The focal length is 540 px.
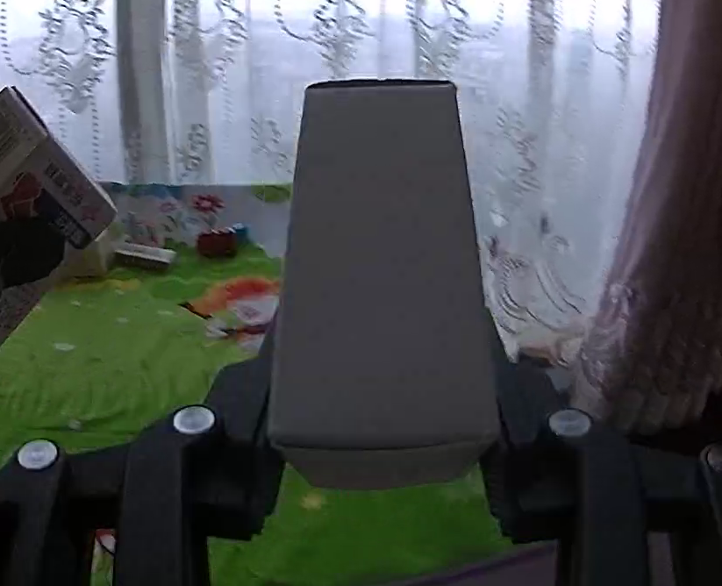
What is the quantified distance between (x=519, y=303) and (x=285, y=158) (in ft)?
1.765

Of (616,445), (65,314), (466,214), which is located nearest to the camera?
(616,445)

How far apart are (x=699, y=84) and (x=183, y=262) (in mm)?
817

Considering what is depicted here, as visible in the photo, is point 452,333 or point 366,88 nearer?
point 452,333

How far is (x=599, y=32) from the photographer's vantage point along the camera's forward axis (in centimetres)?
83.1

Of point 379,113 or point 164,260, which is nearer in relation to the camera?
point 379,113

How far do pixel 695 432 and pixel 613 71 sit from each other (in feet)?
2.881

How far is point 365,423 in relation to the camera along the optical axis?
0.082m

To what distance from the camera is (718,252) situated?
0.850 meters

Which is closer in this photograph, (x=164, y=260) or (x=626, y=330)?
(x=164, y=260)

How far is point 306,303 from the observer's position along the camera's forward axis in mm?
92

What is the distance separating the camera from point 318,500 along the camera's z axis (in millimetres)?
350

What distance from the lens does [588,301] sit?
1111mm

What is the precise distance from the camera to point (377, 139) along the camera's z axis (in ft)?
0.353

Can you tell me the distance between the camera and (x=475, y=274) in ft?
0.306

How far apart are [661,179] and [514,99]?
29.6 centimetres

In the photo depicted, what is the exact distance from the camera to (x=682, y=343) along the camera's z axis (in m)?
0.943

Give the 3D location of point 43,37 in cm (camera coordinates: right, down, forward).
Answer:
(-51.1, -37.1, 67.3)

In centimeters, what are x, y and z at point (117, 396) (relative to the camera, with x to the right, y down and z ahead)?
(-21.1, 9.8, 43.5)

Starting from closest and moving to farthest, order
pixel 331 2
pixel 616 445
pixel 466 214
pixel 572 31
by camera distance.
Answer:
pixel 616 445, pixel 466 214, pixel 331 2, pixel 572 31

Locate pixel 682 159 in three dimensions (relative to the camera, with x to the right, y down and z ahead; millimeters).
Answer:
(528, -197, 753)

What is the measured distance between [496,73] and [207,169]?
51.2cm

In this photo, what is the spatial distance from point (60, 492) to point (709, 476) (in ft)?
0.321
